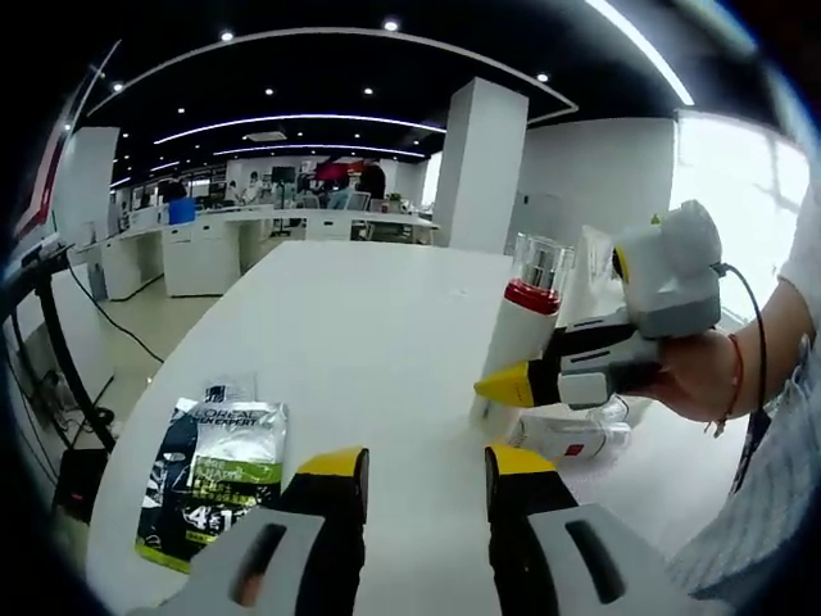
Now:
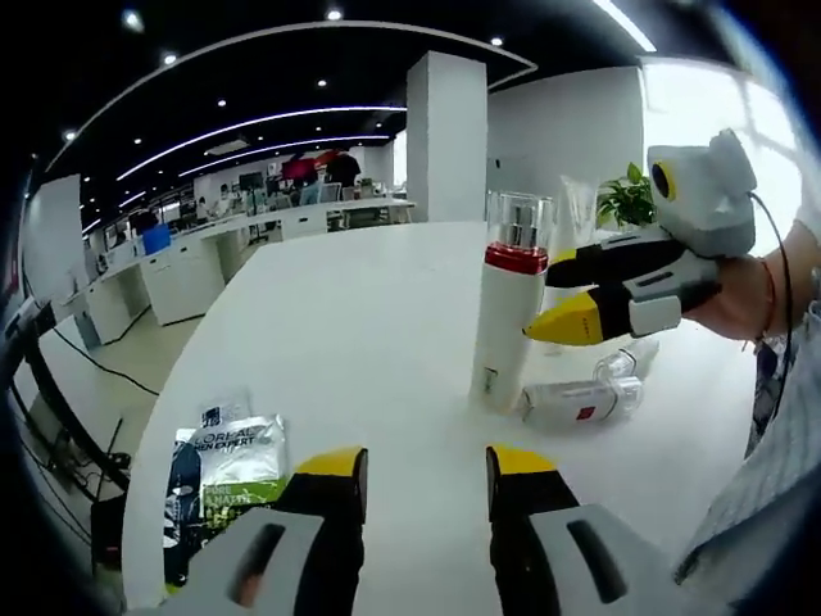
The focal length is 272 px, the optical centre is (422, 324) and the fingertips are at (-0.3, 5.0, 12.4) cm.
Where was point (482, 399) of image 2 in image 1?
[480, 422]
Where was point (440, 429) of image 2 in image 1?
[438, 444]
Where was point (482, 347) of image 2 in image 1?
[488, 374]
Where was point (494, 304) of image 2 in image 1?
[506, 337]
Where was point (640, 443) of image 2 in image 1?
[622, 485]
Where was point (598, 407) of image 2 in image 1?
[587, 446]
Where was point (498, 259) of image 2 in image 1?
[516, 296]
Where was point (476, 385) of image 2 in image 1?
[476, 408]
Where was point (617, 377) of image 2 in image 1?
[609, 421]
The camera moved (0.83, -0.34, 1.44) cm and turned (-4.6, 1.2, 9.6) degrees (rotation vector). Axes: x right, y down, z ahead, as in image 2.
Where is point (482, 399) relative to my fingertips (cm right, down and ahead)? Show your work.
Same point in image 1: (480, 422)
Lens distortion: too large to triangulate
Estimated depth ≈ 21.2 cm
Right of the camera ≈ 4.9 cm
Down from the camera ≈ 6.2 cm
From the fingertips = (right, down, depth) - fingertips = (4.9, 6.2, 21.2) - (-0.3, 5.0, 12.4) = (5.2, 1.2, 8.8) cm
Between the fingers? no
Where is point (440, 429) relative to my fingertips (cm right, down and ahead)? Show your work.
Same point in image 1: (438, 444)
Lens distortion: too large to triangulate
Estimated depth ≈ 19.8 cm
Right of the camera ≈ 1.4 cm
Down from the camera ≈ 8.1 cm
From the fingertips = (right, down, depth) - fingertips = (1.4, 8.1, 19.8) - (-0.3, 5.0, 12.4) = (1.7, 3.1, 7.4) cm
Between the fingers? no
